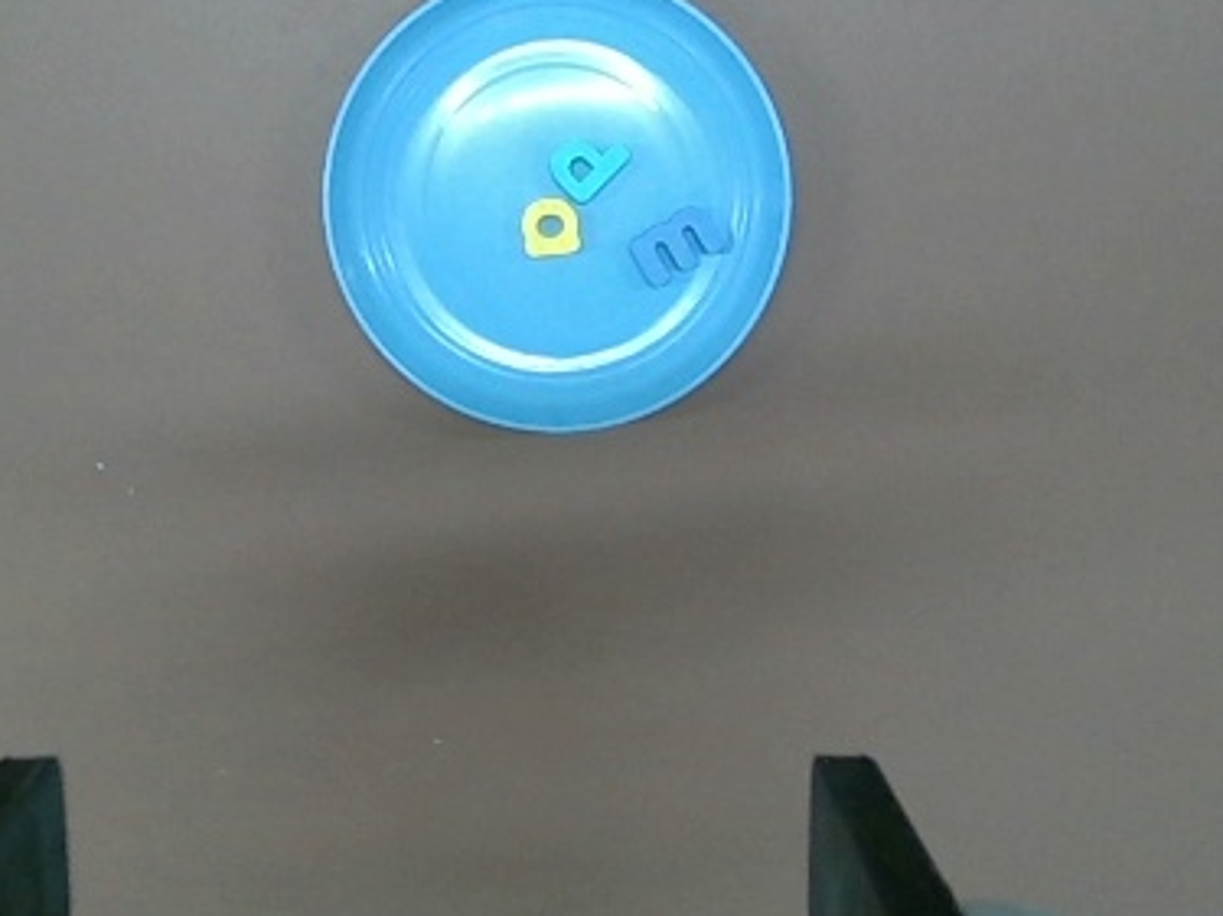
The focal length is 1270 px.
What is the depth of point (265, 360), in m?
0.568
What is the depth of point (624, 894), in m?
0.599
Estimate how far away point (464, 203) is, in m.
0.550
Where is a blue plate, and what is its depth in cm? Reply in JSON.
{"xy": [559, 193], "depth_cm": 55.0}
